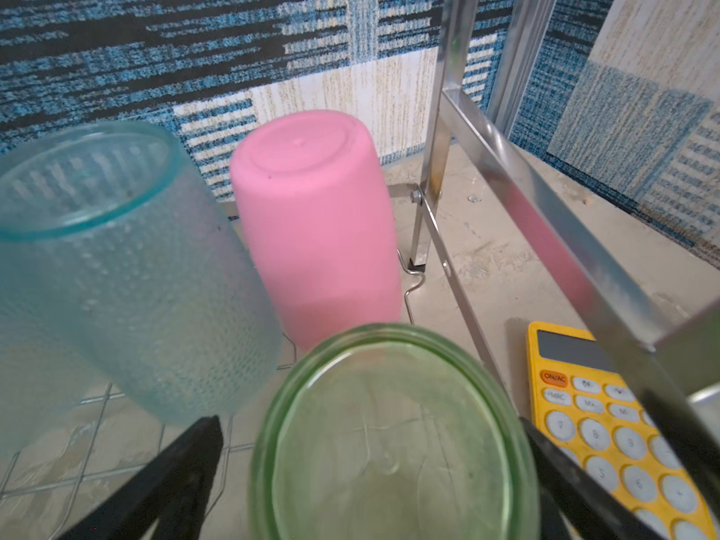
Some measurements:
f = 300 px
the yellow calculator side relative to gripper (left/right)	Right
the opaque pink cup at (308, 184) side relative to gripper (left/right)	Left
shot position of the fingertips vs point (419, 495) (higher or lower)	Higher
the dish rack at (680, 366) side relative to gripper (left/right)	Right
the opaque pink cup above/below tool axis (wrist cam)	Up: 6.4 cm
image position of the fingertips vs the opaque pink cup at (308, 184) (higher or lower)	Lower
